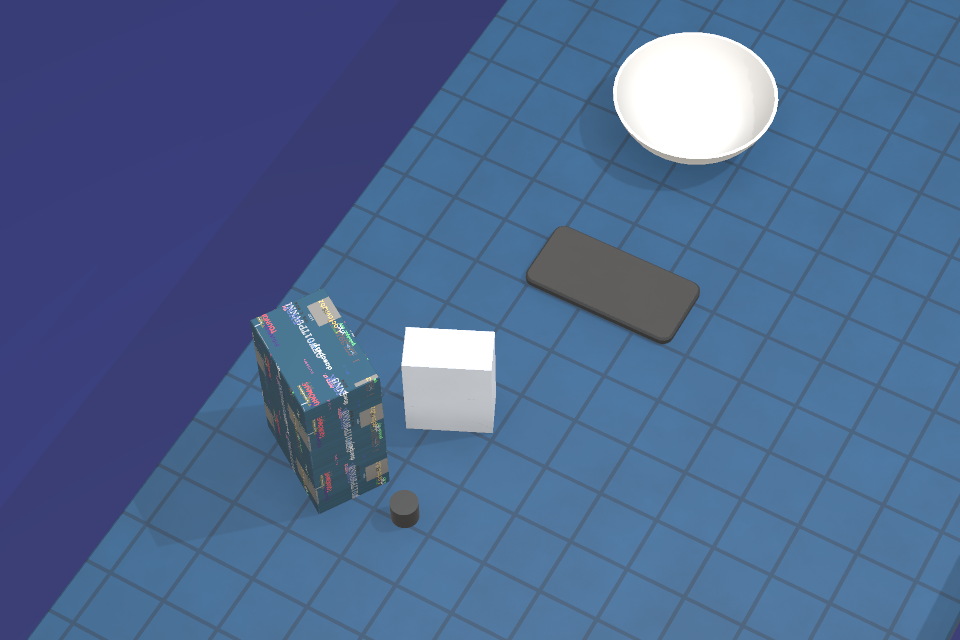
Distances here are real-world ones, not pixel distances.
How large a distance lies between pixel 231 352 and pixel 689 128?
816mm

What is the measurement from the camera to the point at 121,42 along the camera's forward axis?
3011mm

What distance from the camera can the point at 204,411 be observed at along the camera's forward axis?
195.4cm

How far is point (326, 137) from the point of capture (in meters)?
2.92

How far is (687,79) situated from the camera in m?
2.14

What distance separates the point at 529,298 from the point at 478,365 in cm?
16.9

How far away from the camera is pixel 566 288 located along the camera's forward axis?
2.01 meters

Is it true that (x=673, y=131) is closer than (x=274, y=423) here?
No

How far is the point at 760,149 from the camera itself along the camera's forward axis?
210.3cm

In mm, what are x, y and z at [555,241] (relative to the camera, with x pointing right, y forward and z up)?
(66, 2038, 69)

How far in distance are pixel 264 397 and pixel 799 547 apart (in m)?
0.45

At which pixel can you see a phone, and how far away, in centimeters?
[613, 284], 201.1 centimeters

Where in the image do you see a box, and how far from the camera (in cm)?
[449, 379], 187.4 cm

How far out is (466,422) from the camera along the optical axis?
75.83 inches

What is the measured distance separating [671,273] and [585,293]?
0.254 feet

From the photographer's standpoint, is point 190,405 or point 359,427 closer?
point 359,427

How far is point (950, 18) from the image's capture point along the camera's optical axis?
7.178 ft

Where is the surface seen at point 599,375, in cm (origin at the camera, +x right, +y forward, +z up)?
(10.1, 196.8, -4.7)
